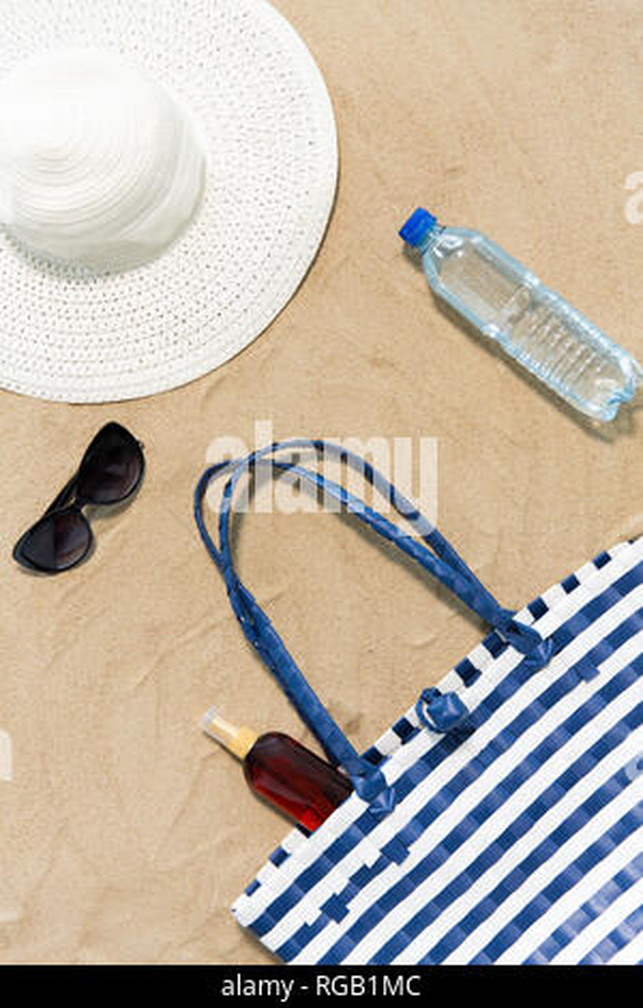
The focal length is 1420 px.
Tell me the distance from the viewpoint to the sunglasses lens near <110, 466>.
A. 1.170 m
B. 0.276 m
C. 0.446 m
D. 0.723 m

A

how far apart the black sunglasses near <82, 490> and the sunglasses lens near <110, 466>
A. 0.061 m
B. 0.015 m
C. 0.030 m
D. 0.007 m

C

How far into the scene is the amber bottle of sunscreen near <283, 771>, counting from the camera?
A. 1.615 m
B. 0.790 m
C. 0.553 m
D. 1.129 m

D

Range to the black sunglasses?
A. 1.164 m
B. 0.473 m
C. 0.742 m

A

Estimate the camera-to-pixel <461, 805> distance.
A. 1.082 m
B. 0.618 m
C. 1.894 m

A

